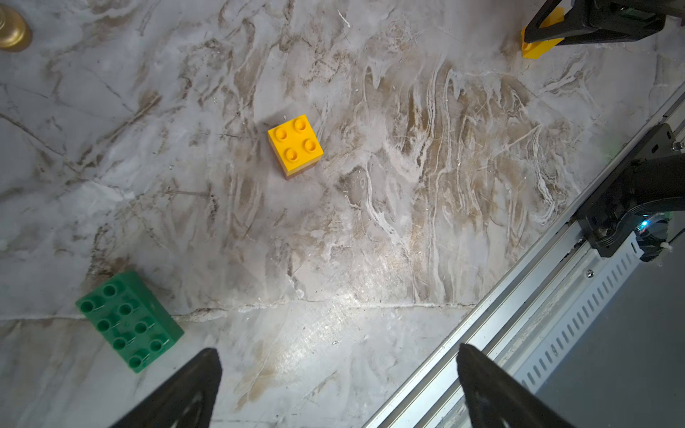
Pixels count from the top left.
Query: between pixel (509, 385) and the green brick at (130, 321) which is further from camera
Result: I think the green brick at (130, 321).
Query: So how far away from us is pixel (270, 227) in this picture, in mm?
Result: The camera is 216 millimeters from pixel (270, 227).
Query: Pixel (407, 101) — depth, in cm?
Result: Approximately 25.0 centimeters.
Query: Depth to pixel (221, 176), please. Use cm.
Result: 20.7 centimeters.
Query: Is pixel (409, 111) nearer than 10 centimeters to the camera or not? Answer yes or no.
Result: no
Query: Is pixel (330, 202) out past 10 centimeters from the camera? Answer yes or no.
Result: yes
